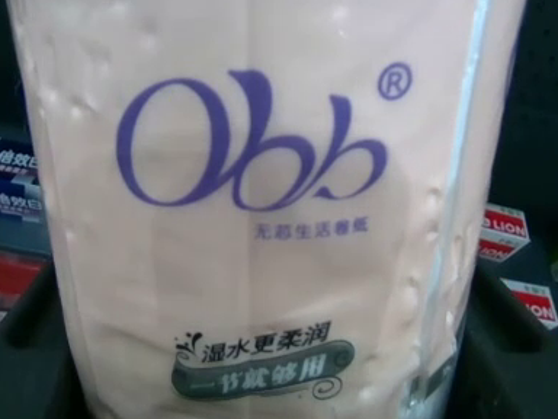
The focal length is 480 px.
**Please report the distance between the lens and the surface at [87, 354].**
roughly 7.4 cm

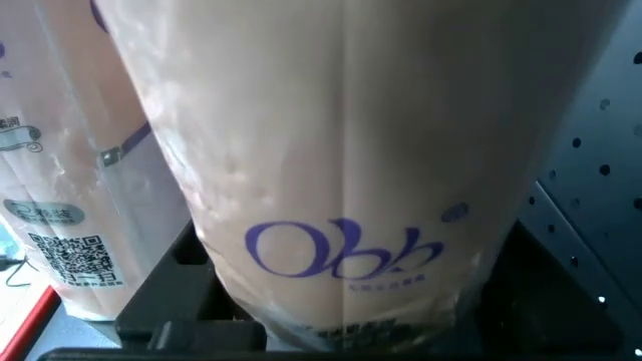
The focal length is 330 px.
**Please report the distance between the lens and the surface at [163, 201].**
roughly 14.1 cm

